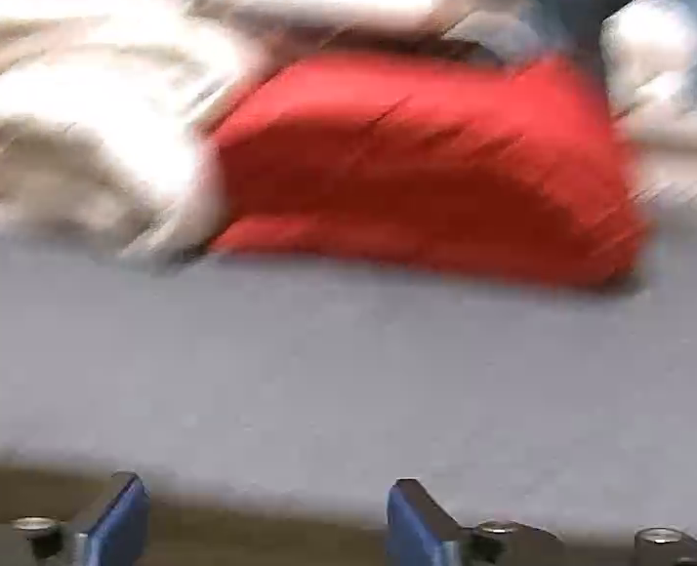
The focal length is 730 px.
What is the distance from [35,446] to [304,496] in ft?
0.866

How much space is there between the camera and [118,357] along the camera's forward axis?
0.798 m

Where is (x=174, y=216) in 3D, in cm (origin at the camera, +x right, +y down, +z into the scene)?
(-24.6, -9.6, 101.9)

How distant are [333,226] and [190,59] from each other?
33.5 cm

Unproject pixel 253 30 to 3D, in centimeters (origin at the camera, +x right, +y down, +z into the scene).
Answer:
(-13.6, -38.0, 105.1)

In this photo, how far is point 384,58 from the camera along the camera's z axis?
3.284 feet

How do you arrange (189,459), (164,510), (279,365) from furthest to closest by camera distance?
(279,365) > (189,459) > (164,510)

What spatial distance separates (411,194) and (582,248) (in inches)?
8.82

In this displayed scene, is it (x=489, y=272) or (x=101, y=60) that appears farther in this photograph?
(x=101, y=60)

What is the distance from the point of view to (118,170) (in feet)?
3.415

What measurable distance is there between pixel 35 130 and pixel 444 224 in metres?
0.669

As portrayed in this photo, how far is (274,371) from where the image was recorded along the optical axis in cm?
76.1

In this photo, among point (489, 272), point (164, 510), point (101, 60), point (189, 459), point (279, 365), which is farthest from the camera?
point (101, 60)

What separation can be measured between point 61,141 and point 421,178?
1.879 feet

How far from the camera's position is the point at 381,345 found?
810mm

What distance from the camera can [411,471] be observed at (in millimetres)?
593

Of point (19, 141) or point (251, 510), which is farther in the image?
point (19, 141)

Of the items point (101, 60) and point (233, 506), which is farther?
point (101, 60)

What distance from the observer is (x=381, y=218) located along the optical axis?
3.162ft

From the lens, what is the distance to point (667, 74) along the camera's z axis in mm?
1314

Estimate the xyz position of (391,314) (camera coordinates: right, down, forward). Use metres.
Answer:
(0.053, 0.038, 0.887)

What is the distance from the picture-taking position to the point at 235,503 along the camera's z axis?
553mm
